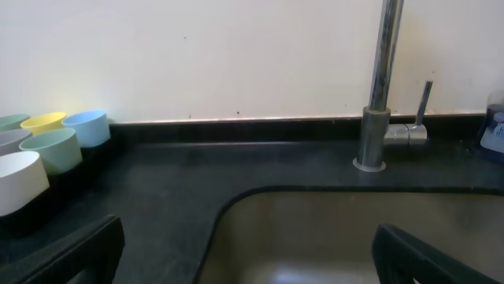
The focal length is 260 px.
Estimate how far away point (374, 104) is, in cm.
36.6
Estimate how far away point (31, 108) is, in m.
0.56
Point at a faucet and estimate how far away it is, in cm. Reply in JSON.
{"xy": [380, 134], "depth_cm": 37.3}
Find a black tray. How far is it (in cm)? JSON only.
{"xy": [20, 223], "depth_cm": 32.4}
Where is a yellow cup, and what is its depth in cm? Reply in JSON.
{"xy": [42, 123], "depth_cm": 49.0}
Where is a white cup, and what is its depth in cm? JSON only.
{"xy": [24, 177], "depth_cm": 32.2}
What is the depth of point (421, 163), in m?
0.41
